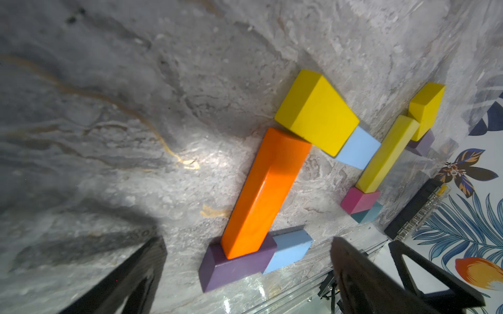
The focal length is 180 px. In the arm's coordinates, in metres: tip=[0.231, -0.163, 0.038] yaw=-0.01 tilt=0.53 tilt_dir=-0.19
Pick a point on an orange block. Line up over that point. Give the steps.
Orange block: at (265, 190)
Spot straight below the gripper: (224, 207)
Error right in the image ≈ 0.023 m
Error up in the image ≈ 0.015 m
Image right, in the arm's axes = (cos(yaw), sin(yaw)) = (cos(-0.01), sin(-0.01)) = (1.000, -0.010)
Image up, in the arm's axes = (-sin(yaw), cos(yaw)) = (0.010, 1.000)
Move = error right × image right + error up × image up = 0.023 × (1.000, -0.010) + 0.015 × (0.010, 1.000) = (0.023, 0.015) m
Goal = tip + move = (0.231, -0.163) + (0.023, 0.015) = (0.254, -0.148) m
Distance to move = √(0.023² + 0.015²) = 0.027 m
Lined up before the move (within 0.02 m)? 0.027 ≥ 0.02, so no
